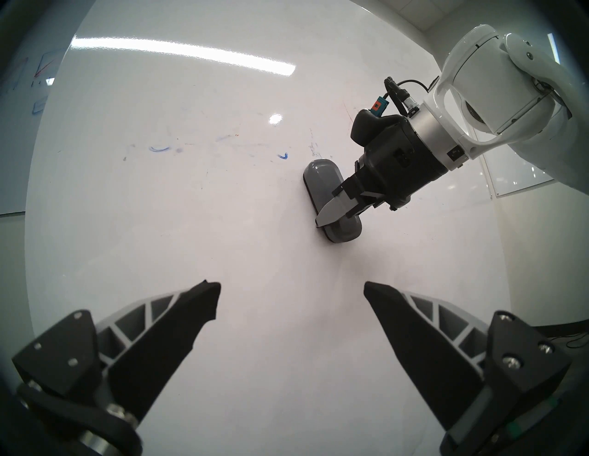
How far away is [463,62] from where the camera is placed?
0.153 meters

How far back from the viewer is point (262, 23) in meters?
0.360

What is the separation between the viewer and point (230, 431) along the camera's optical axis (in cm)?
20.2

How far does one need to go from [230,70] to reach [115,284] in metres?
0.318

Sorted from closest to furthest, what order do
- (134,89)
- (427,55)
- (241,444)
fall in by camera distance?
1. (241,444)
2. (134,89)
3. (427,55)

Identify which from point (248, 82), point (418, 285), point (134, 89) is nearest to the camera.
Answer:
point (134, 89)

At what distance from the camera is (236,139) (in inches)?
11.31

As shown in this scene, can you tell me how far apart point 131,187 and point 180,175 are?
2.09 inches

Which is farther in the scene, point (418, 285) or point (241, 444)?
point (418, 285)

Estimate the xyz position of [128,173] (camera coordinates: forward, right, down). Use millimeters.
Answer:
(216, -173, -56)

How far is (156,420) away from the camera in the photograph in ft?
0.566

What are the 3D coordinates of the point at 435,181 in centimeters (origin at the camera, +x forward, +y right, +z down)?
(53.0, 35.7, -11.3)

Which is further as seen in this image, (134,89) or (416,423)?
(416,423)

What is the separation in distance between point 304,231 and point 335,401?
9.14 inches

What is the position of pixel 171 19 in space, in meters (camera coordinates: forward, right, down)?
(0.272, -0.187, -0.321)

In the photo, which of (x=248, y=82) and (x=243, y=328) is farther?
(x=248, y=82)

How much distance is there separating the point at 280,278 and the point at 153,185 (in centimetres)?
17.9

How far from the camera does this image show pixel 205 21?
11.86 inches

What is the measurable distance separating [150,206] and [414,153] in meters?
0.273

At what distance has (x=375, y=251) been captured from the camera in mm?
369

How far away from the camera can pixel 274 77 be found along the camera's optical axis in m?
0.343

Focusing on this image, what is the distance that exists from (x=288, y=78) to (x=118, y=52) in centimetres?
25.9

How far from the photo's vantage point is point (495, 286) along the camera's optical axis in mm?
612
